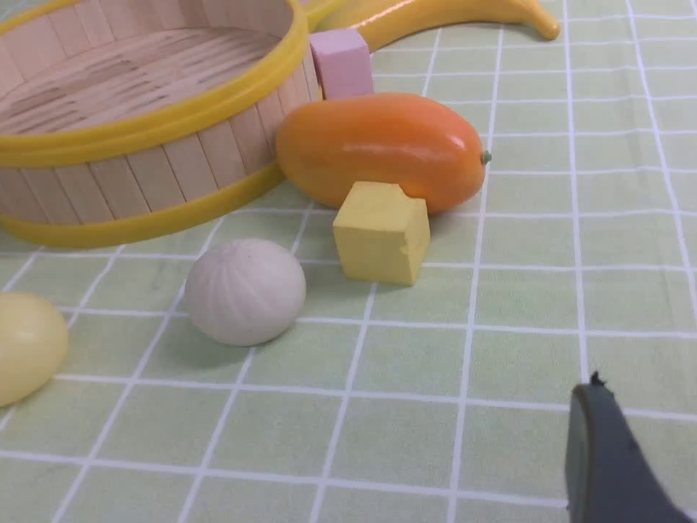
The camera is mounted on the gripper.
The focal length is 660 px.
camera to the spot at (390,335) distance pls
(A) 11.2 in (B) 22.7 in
(A)
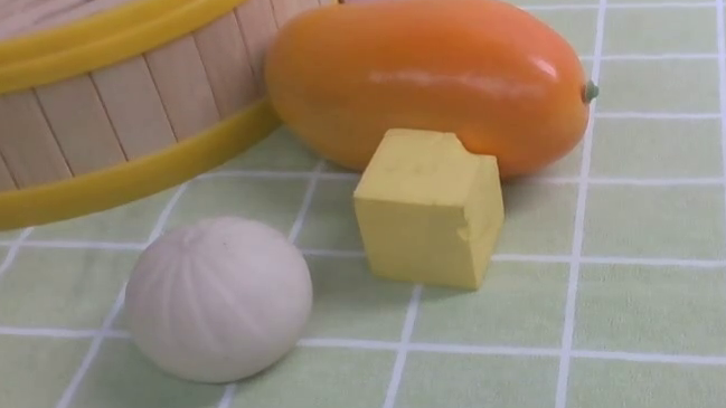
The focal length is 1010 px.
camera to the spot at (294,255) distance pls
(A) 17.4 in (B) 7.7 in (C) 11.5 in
(C)
